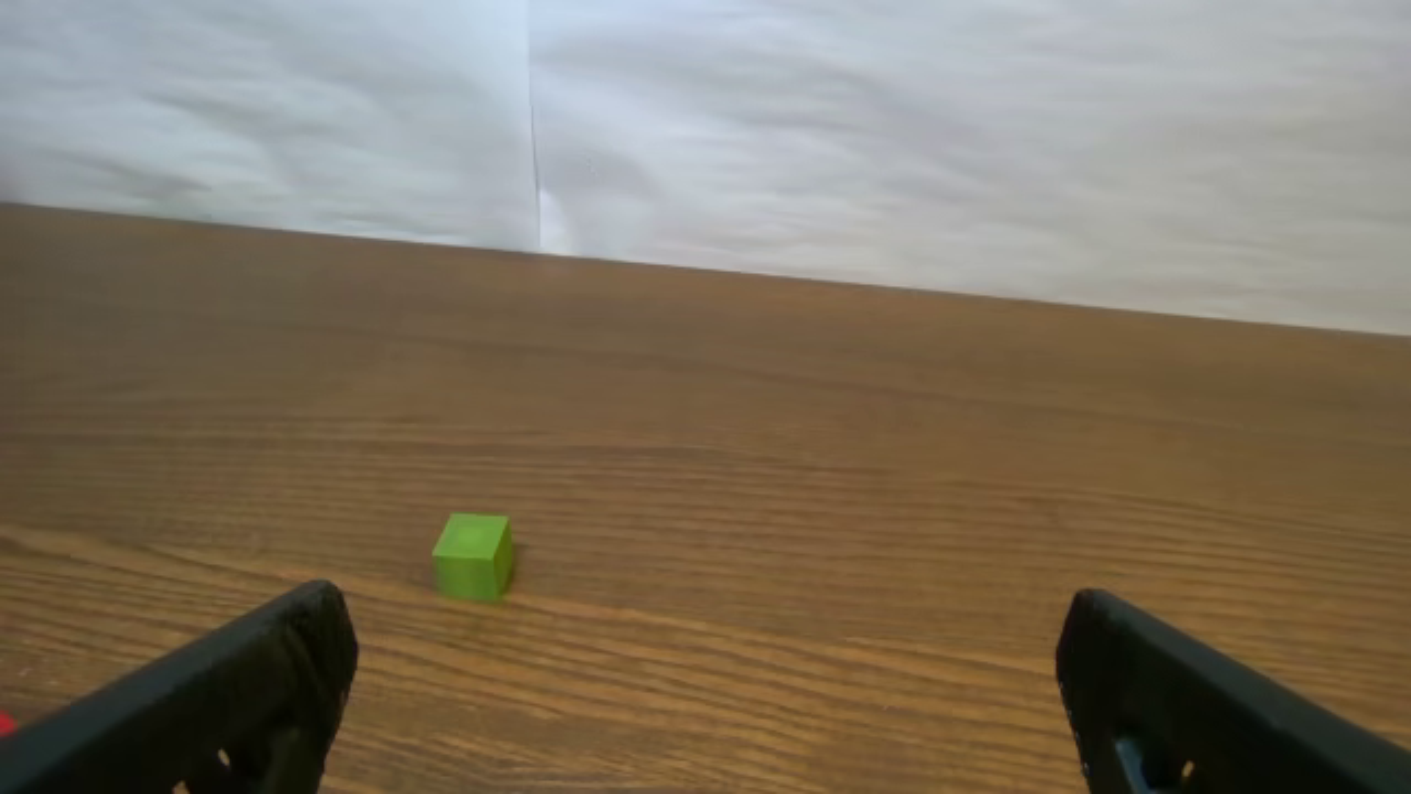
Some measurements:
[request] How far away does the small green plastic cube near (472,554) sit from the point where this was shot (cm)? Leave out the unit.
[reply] 30.6
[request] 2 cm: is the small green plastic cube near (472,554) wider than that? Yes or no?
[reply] Yes.
